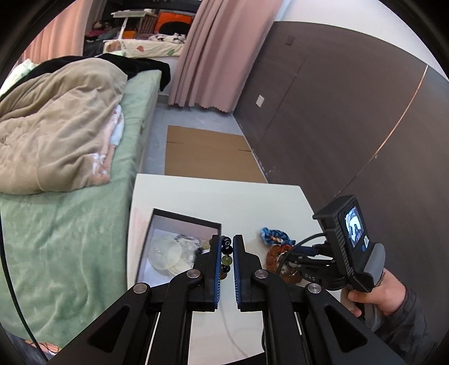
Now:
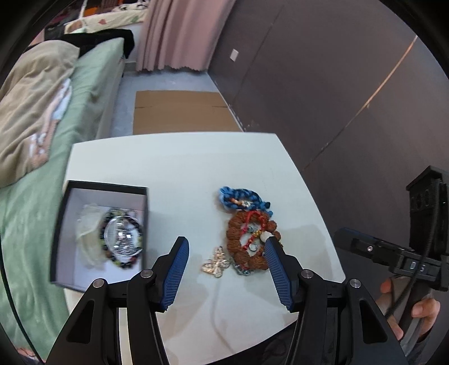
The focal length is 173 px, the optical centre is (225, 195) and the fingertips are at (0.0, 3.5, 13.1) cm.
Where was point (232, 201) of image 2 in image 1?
[271, 238]
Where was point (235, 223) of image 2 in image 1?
[272, 253]
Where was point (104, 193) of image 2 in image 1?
[182, 223]
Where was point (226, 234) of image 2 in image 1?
[265, 261]
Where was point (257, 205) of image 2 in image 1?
[287, 242]
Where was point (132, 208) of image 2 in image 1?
[199, 237]
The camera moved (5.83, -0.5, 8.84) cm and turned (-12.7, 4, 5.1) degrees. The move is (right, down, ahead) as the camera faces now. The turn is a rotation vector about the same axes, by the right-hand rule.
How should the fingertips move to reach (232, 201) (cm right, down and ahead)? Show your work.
Match in image 1: (271, 238)
Lens distortion: too large to triangulate
Estimated depth ≈ 23.6 cm
Right of the camera = (x - centre x) · depth / focal length = (232 - 225) · 23.6 / 173 = 1.0 cm
Down from the camera = (y - centre y) · depth / focal length = (201 - 195) · 23.6 / 173 = 0.8 cm
From the fingertips = (right, down, depth) - fingertips = (1.0, 0.8, 23.6) - (0.0, 3.5, 13.1) = (1.0, -2.7, 10.5) cm
Between the fingers? no
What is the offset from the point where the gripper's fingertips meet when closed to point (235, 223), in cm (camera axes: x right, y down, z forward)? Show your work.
Match in image 1: (272, 253)
Lens distortion: too large to triangulate
Estimated depth ≈ 22.9 cm
Right of the camera ≈ 1.2 cm
Down from the camera ≈ 3.8 cm
From the fingertips = (right, down, depth) - fingertips = (1.2, 3.8, 22.9) - (0.0, 3.5, 13.1) = (1.2, 0.3, 9.8) cm
Between the fingers? no
